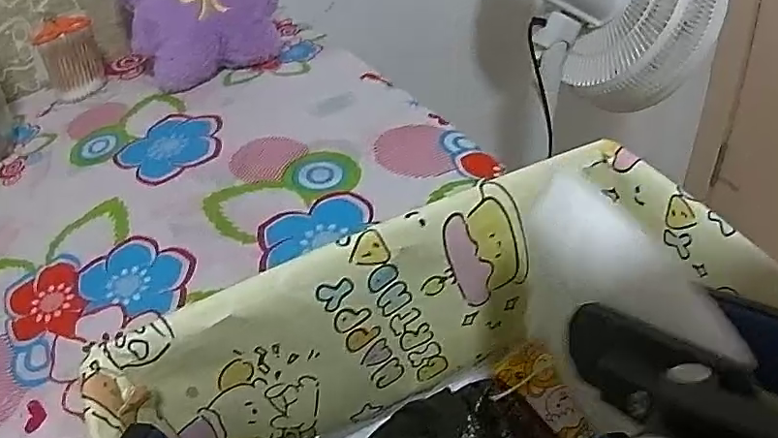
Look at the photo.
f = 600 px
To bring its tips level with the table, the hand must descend 9.4 centimetres.
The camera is 20.9 centimetres above the table.
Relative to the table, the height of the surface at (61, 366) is 0.0 centimetres.
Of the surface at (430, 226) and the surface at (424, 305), the surface at (430, 226) is higher.
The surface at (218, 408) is 6.0 centimetres above the table.
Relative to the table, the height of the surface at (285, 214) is 0.0 centimetres.
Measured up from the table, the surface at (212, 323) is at 9.4 centimetres.
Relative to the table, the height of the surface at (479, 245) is 8.0 centimetres.
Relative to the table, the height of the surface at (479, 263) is 7.2 centimetres.
